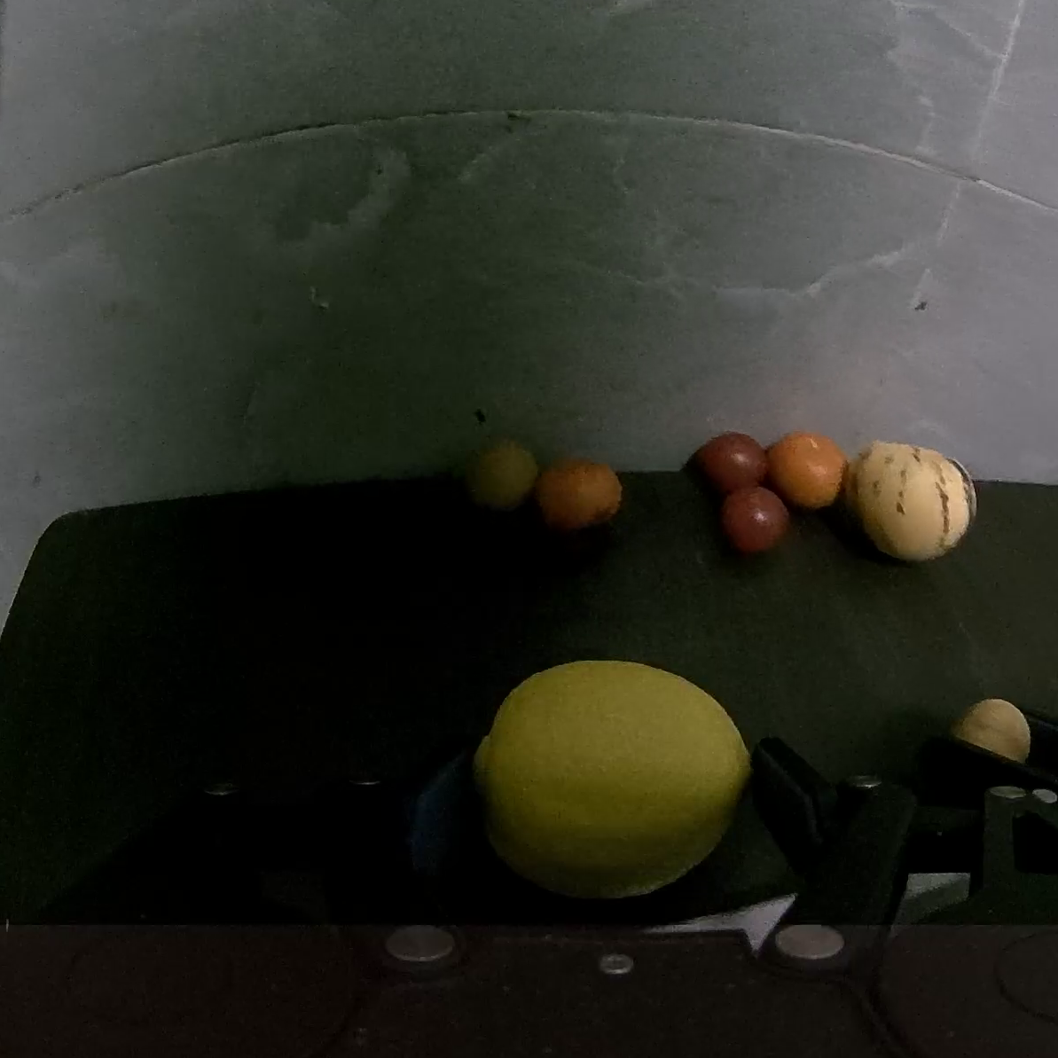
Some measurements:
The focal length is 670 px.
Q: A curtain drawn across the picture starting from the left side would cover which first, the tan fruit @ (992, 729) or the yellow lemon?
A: the yellow lemon
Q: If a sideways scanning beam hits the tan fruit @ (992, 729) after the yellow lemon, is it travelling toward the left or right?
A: right
